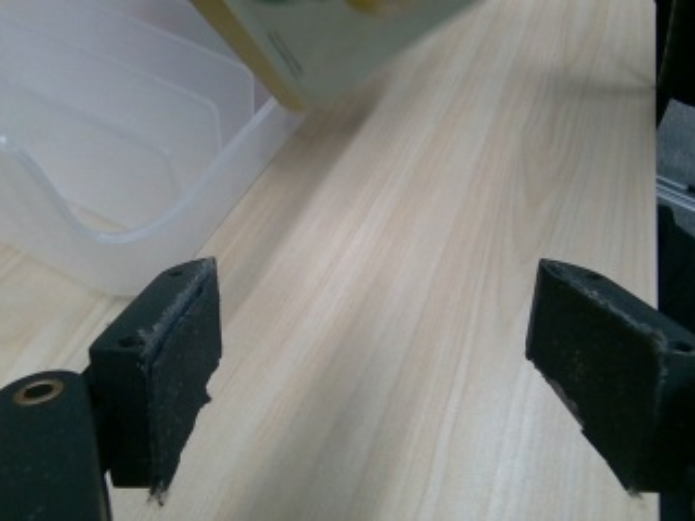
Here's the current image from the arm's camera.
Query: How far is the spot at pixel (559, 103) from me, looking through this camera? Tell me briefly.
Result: 0.321 m, roughly.
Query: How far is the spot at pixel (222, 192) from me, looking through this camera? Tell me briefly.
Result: 0.189 m, roughly.
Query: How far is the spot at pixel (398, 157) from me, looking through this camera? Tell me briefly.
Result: 0.262 m, roughly.
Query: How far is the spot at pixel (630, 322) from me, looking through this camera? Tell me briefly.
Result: 0.075 m, roughly.
